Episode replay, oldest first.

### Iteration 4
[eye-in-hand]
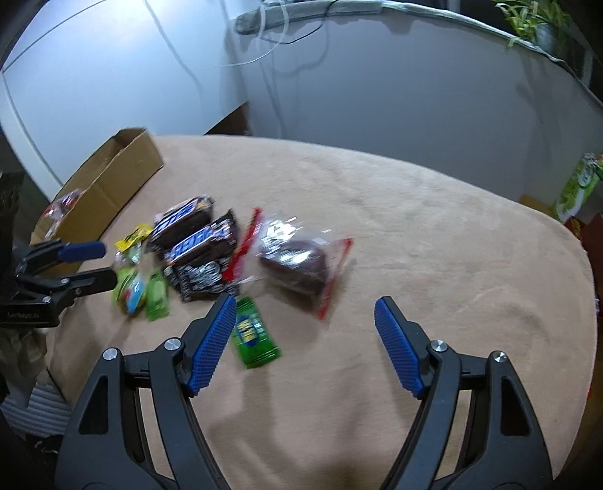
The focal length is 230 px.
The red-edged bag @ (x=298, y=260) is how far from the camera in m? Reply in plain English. Close to 0.13 m.
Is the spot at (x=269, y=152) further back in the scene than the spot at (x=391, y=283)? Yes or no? yes
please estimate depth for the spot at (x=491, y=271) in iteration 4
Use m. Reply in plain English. Approximately 0.14 m.

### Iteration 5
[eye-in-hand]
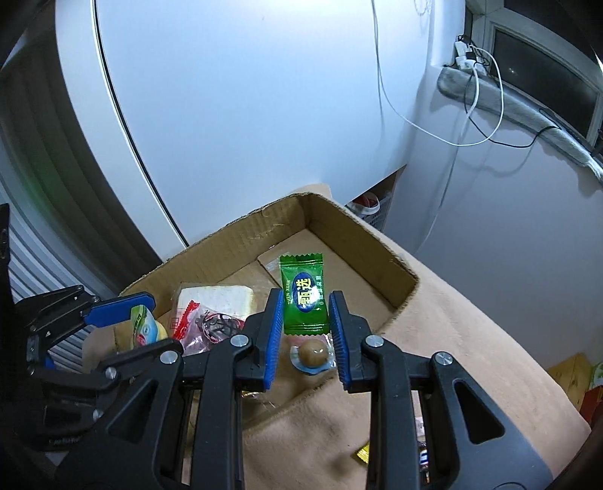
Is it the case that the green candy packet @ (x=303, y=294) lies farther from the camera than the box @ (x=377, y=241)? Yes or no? no
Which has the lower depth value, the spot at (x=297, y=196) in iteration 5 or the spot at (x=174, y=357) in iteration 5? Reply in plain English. The nearer one is the spot at (x=174, y=357) in iteration 5.
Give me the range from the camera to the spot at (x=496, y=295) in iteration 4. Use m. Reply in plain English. Close to 0.13 m.

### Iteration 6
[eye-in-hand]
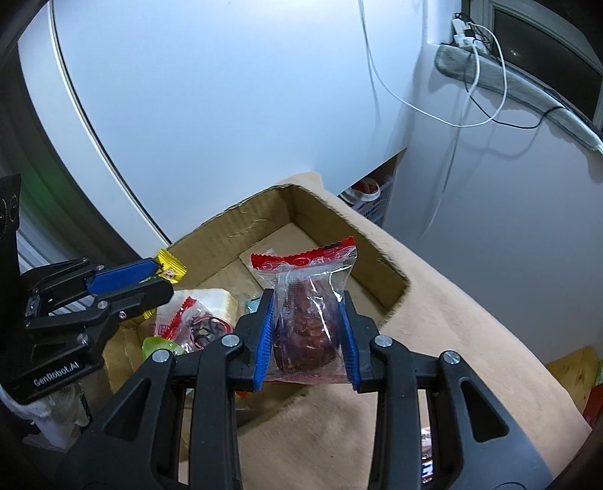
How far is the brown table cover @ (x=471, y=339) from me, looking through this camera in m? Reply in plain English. About 0.17 m.
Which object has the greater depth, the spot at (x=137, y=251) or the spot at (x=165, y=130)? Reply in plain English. It would be the spot at (x=137, y=251).
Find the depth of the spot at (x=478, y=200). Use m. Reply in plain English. About 0.48 m.

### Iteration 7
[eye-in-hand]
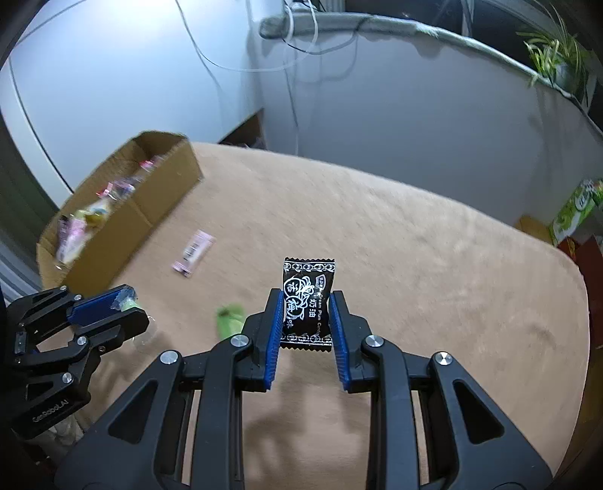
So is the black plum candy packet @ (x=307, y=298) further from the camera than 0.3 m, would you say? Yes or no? no
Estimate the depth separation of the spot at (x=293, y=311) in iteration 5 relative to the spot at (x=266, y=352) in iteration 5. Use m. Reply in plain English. I'd say 0.04 m.

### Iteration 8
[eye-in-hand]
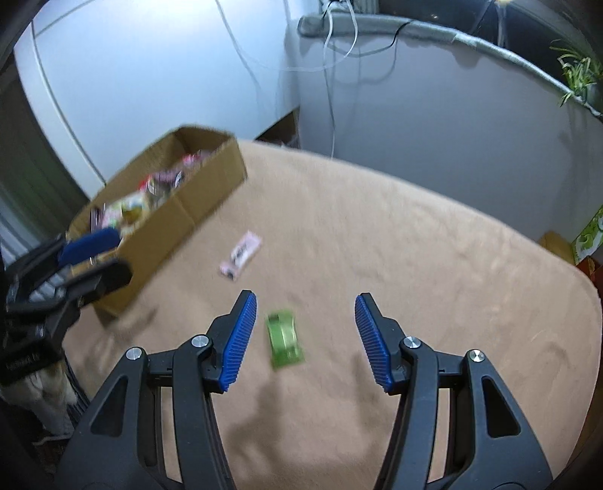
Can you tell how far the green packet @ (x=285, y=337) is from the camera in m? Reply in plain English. Roughly 0.17 m from the viewpoint.
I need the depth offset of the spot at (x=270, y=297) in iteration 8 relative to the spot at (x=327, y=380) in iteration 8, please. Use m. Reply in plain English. Around 0.05 m deeper.
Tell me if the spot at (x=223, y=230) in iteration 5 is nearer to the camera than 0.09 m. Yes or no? no

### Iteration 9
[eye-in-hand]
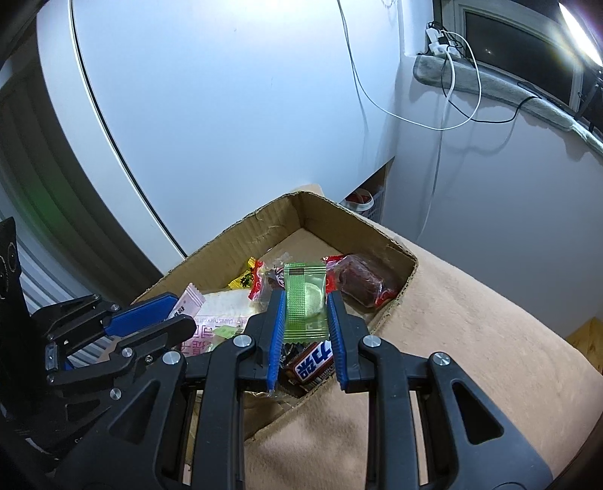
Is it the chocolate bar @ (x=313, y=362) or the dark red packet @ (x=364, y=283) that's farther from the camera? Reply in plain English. That would be the dark red packet.
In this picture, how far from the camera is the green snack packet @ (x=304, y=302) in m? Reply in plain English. Somewhere near 0.12 m.
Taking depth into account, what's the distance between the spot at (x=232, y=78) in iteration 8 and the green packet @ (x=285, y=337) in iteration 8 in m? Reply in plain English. My estimate is 0.55 m.
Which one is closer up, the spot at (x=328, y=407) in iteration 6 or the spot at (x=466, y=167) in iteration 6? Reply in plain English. The spot at (x=328, y=407) in iteration 6 is the nearer one.
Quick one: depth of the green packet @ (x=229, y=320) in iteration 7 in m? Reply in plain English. Its depth is about 0.17 m.
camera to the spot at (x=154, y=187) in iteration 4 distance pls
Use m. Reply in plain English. Close to 0.25 m.
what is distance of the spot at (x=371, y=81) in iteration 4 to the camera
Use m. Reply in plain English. Its depth is about 0.48 m.
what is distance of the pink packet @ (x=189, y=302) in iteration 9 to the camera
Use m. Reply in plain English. About 0.13 m.
